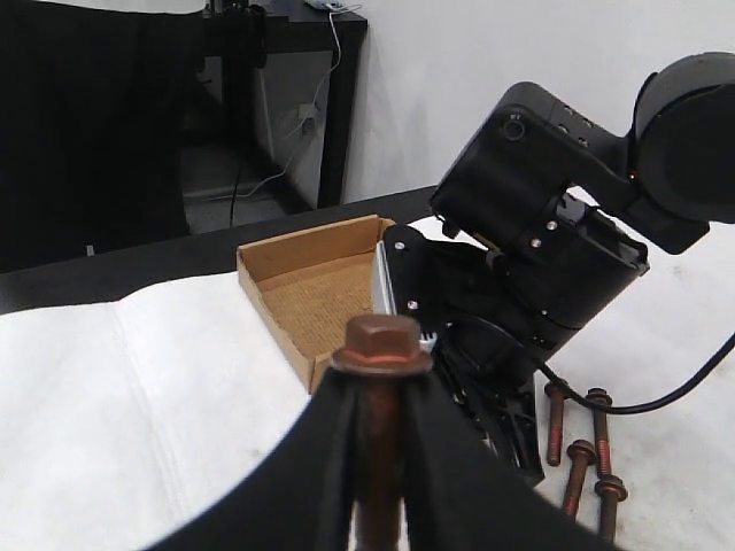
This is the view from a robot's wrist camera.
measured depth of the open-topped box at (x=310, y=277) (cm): 54.2
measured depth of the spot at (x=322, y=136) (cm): 158.4
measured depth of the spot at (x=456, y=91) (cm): 112.2
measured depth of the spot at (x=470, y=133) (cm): 111.7
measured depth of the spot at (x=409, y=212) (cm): 66.0
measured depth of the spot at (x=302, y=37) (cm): 124.7
